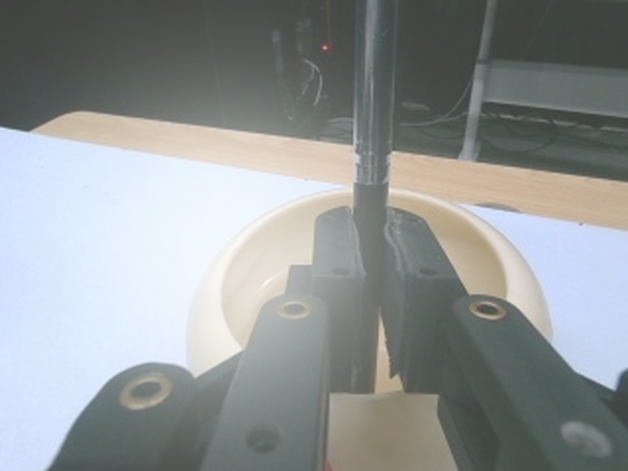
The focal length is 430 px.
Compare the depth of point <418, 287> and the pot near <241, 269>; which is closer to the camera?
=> Point <418, 287>
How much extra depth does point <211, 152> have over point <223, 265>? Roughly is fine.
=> 32 centimetres
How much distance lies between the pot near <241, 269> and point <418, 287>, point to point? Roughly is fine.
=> 7 centimetres
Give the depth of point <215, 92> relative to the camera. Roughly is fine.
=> 144 centimetres
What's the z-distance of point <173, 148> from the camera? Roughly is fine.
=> 46 centimetres
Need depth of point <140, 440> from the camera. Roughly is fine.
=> 5 centimetres
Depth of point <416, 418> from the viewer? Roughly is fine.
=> 7 centimetres
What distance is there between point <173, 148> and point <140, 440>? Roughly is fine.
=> 44 centimetres
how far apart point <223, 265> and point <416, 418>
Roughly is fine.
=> 7 centimetres
